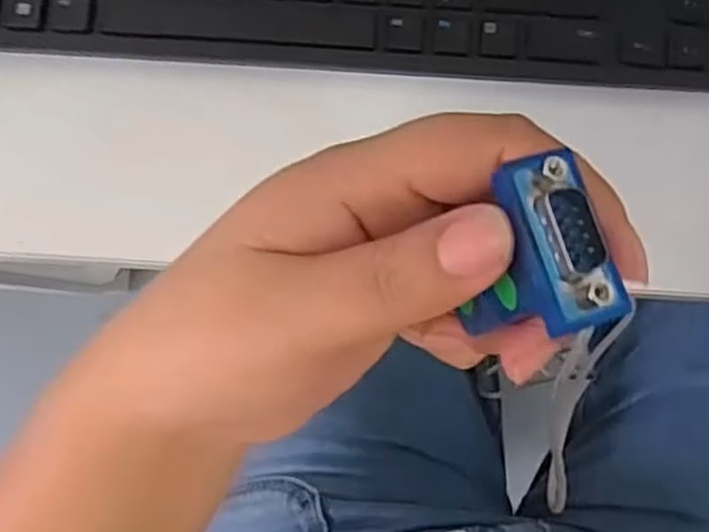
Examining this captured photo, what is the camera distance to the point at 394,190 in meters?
0.171

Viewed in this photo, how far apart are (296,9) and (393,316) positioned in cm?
18.4

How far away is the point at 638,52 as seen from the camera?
278 mm

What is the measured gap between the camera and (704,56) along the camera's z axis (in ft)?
0.904

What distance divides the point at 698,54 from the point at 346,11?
0.144 meters

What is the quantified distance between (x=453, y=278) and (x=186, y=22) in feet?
0.670

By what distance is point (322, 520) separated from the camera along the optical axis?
18.47 inches

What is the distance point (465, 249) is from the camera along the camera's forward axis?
0.490ft

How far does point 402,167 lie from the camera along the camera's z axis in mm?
171

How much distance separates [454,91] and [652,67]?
0.267 feet

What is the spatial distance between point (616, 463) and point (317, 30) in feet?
1.152

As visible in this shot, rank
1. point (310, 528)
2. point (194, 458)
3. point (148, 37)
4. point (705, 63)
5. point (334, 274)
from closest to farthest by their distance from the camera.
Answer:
1. point (334, 274)
2. point (194, 458)
3. point (705, 63)
4. point (148, 37)
5. point (310, 528)

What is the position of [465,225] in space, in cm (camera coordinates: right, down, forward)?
(2.3, -0.8, 15.0)

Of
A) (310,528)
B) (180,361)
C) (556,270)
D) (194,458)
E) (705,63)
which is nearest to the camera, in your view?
(556,270)

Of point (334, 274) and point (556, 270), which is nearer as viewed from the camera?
point (556, 270)

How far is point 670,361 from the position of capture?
500 mm

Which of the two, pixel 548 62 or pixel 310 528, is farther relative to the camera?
pixel 310 528

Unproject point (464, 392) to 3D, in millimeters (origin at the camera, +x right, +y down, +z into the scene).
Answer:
(80, 91, 540)

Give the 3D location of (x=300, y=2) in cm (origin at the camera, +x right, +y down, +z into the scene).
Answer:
(-2.2, -10.7, 29.8)

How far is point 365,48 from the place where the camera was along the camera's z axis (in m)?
0.295

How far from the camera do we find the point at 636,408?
49.7cm

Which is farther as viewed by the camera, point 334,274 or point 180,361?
point 180,361
